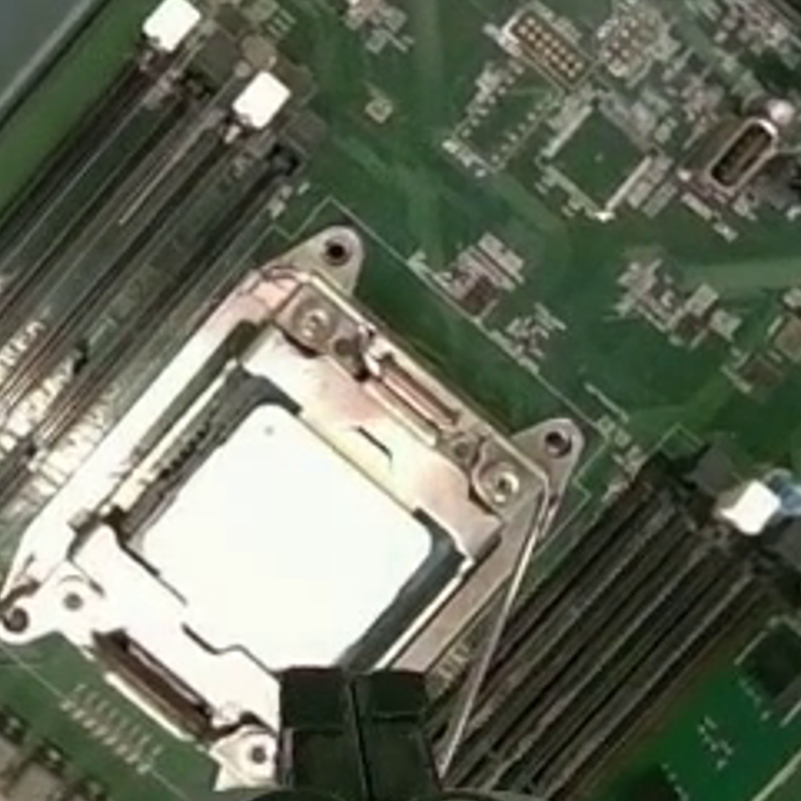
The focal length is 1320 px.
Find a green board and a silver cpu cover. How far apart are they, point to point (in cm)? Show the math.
Green board: at (526, 108), depth ≈ 24.8 cm
Silver cpu cover: at (297, 503), depth ≈ 24.4 cm
Difference across the image ≈ 8.5 cm
Depth difference = 24.8 - 24.4 = 0.4 cm
Total distance = √(difference across the image² + depth difference²) = √(8.5² + 0.4²) = 8.5 cm
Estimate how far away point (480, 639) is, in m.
0.25
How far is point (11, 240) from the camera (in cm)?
24.7
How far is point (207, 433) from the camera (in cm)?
24.7
